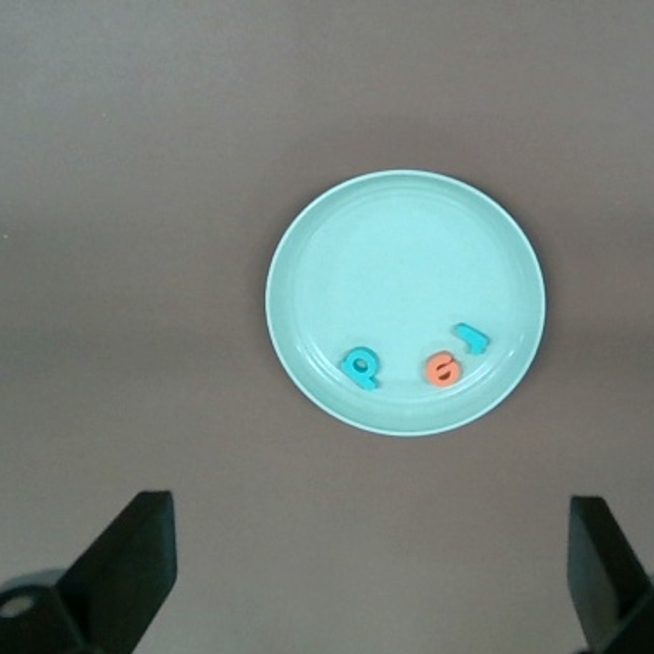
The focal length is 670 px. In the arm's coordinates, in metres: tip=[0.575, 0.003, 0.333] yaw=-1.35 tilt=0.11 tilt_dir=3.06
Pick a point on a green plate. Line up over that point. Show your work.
Green plate: at (384, 254)
Where the gripper would land: (418, 247)
Offset right in the image ≈ -0.025 m
Offset up in the image ≈ -0.005 m
Image right, in the arm's axes = (cos(yaw), sin(yaw)) = (cos(-1.35), sin(-1.35)) = (0.219, -0.976)
Image up, in the arm's axes = (-sin(yaw), cos(yaw)) = (0.976, 0.219)
Move = offset right · image right + offset up · image up = -0.025 · (0.219, -0.976) + (-0.005) · (0.976, 0.219) = (-0.010, 0.023) m
Goal = tip + move = (0.575, 0.003) + (-0.010, 0.023) = (0.565, 0.026) m
Length of the move = √((-0.010)² + 0.023²) = 0.025 m
Lined up before the move (within 0.02 m)? 0.025 ≥ 0.02, so no
